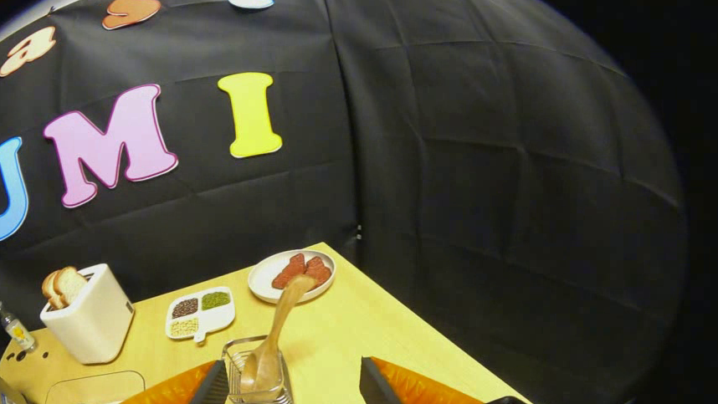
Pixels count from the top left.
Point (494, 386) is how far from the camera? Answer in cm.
26.0 centimeters
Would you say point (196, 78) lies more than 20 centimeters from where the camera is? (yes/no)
Yes
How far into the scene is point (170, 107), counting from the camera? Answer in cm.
56.9 centimeters
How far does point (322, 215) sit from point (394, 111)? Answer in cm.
48.5 centimeters
